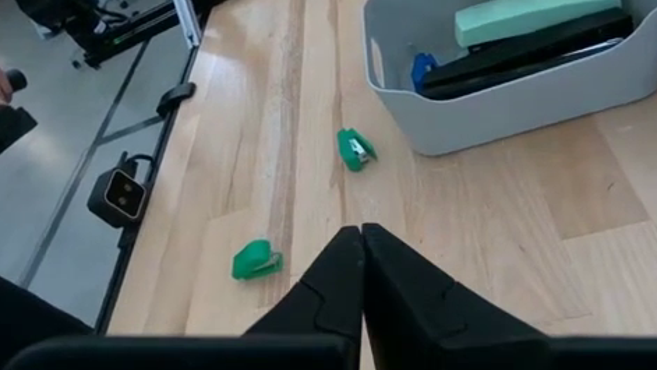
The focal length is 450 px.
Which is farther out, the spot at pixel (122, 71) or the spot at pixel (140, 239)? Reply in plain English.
The farther one is the spot at pixel (122, 71).

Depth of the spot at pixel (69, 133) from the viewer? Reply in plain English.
Close to 2822 millimetres.

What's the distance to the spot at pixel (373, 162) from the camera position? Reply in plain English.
The depth is 377 millimetres.

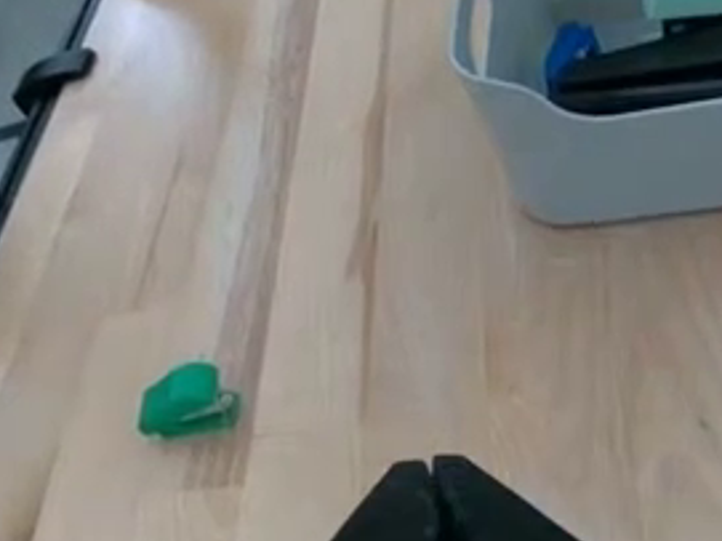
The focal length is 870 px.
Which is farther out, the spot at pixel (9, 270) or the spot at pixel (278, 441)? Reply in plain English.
The farther one is the spot at pixel (9, 270).

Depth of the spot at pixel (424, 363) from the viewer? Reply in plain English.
Close to 327 millimetres.

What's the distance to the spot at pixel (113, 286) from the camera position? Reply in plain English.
The depth is 422 millimetres.

